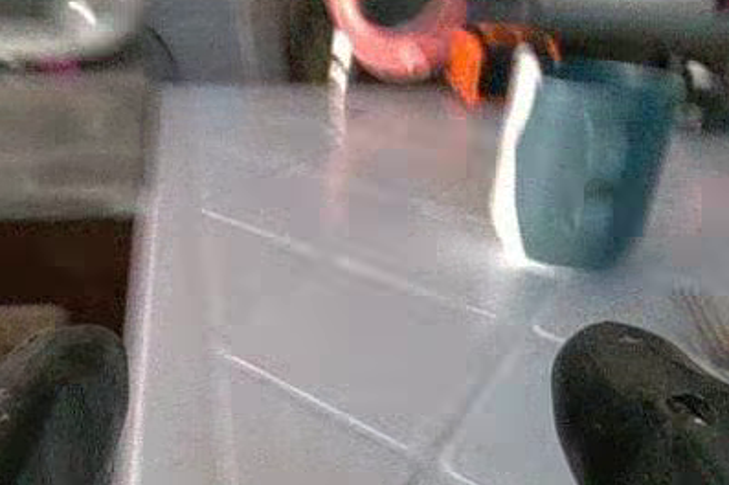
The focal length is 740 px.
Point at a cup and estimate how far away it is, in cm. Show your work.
Position in the image: (590, 124)
Edges: (499, 149), (658, 176)
Size in pixels = sqrt((658 - 499)^2 + (176 - 149)^2) = 161 px
True size ≈ 7.3 cm
Distance from the camera = focal length * true size / size in pixels = 740 * 7.3 / 161 = 33.6 cm
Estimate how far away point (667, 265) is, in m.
0.386
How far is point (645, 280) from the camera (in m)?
0.369
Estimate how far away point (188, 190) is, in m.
0.478
